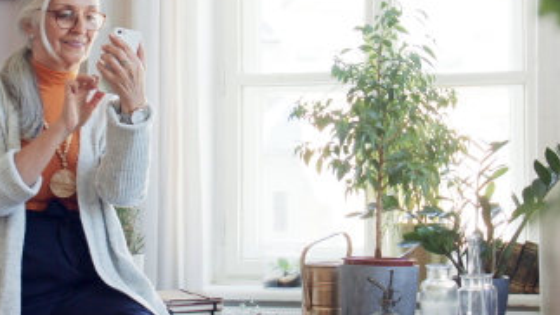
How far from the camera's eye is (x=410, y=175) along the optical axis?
2.80 meters

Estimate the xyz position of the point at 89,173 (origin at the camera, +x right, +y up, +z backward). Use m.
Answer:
(-0.42, -0.04, -2.39)

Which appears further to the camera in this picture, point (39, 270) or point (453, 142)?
point (453, 142)

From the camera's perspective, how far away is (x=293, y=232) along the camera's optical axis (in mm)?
3484

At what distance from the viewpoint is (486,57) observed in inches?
135

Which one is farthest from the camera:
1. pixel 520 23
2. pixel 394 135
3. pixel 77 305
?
pixel 520 23

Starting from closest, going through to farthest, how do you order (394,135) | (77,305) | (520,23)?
(77,305)
(394,135)
(520,23)

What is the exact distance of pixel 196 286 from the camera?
313cm

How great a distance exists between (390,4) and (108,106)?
1.27m

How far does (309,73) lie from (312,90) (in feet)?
0.19

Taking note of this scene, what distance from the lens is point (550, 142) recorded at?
2966 millimetres

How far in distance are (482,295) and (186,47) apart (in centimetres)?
124

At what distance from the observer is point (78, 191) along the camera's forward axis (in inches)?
92.7

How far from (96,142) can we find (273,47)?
116 centimetres

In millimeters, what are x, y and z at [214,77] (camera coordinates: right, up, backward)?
(-211, 258, -3464)

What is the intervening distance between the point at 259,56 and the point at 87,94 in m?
1.29

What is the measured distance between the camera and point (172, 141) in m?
3.15

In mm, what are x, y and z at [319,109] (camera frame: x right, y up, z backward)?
(110, 132, -3002)

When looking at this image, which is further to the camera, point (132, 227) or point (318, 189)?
point (318, 189)

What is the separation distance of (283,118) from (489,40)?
69 centimetres

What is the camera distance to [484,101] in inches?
134

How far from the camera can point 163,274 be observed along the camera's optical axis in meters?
3.10

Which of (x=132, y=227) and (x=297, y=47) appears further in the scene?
(x=297, y=47)
